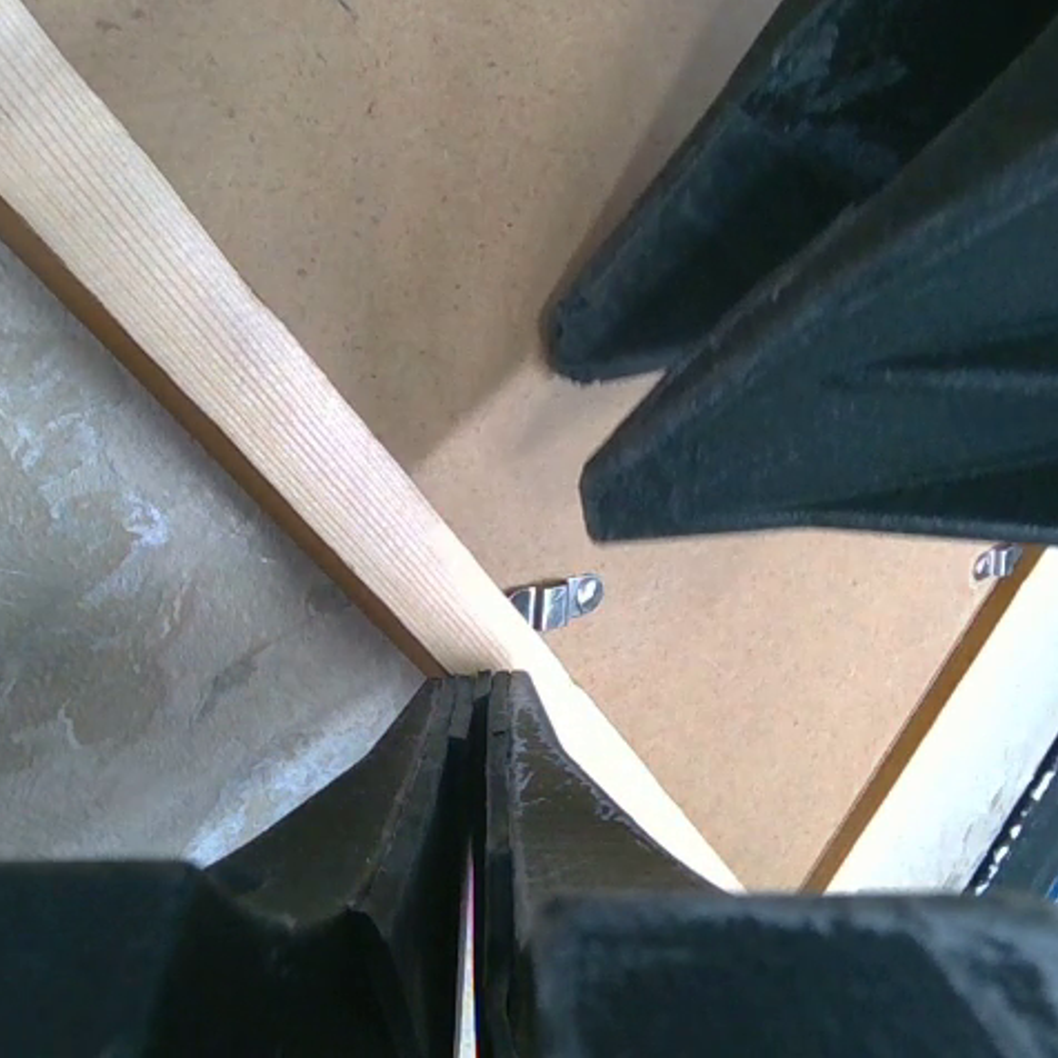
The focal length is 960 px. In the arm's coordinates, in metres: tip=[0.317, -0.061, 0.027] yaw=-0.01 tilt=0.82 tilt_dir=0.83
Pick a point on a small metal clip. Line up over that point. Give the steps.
Small metal clip: at (559, 601)
Spot straight below the gripper: (420, 659)
Offset right in the picture ≈ 0.022 m
Offset up in the picture ≈ 0.009 m
Picture right, in the arm's axes = (cos(yaw), sin(yaw)) = (cos(-0.01), sin(-0.01)) = (1.000, -0.010)
Picture up, in the arm's axes = (-sin(yaw), cos(yaw)) = (0.010, 1.000)
Move = offset right · picture right + offset up · picture up = 0.022 · (1.000, -0.010) + 0.009 · (0.010, 1.000) = (0.022, 0.009) m
Target = tip + move = (0.317, -0.061) + (0.022, 0.009) = (0.339, -0.052) m
Distance to move = √(0.022² + 0.009²) = 0.024 m
Lined up before moving (within 0.02 m)? 0.024 ≥ 0.02, so no
